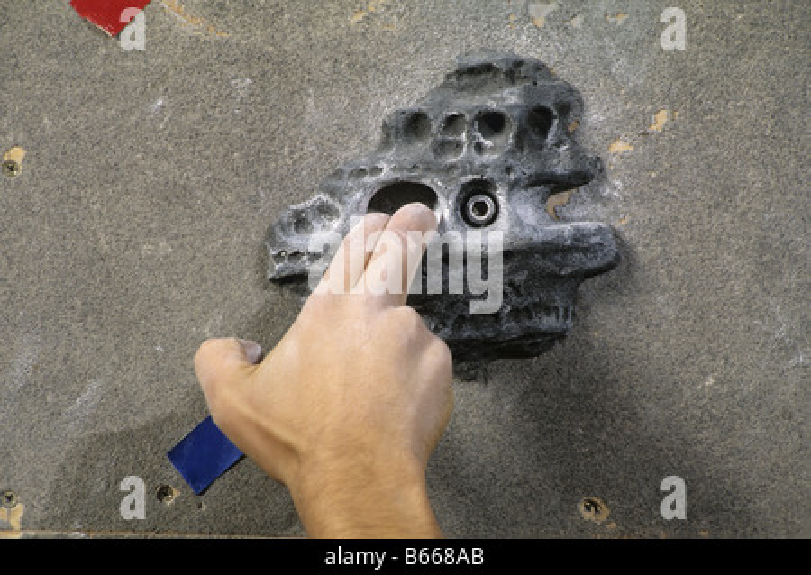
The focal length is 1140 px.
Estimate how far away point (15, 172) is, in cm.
62.0
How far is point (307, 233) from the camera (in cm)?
59.1
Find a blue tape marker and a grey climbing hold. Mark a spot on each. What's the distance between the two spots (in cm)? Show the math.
Blue tape marker: at (204, 455), depth ≈ 60.0 cm
Grey climbing hold: at (473, 188), depth ≈ 56.2 cm
Difference across the image ≈ 19.6 cm
Depth difference = 60.0 − 56.2 = 3.8 cm
Distance = √(difference across the image² + depth difference²) = √(19.6² + 3.8²) = 20.0 cm
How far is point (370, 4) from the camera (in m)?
0.601
